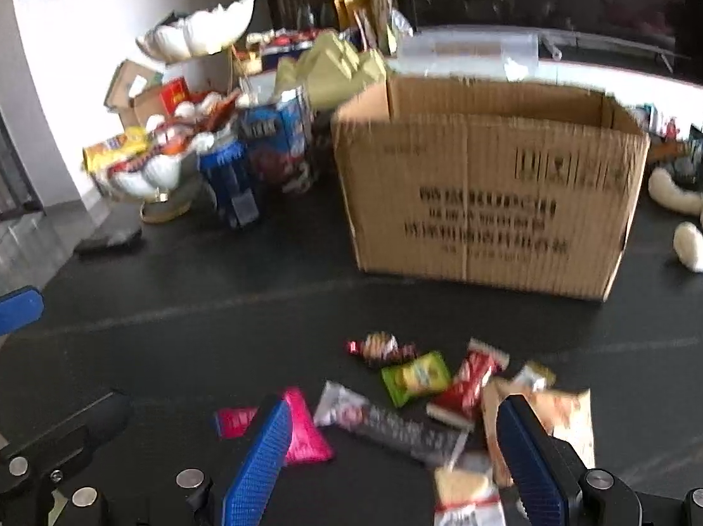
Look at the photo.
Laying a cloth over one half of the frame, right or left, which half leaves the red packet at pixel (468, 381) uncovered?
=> left
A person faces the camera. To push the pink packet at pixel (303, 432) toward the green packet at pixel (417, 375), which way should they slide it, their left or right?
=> left
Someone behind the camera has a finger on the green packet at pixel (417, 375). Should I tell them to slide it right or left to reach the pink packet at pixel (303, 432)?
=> left
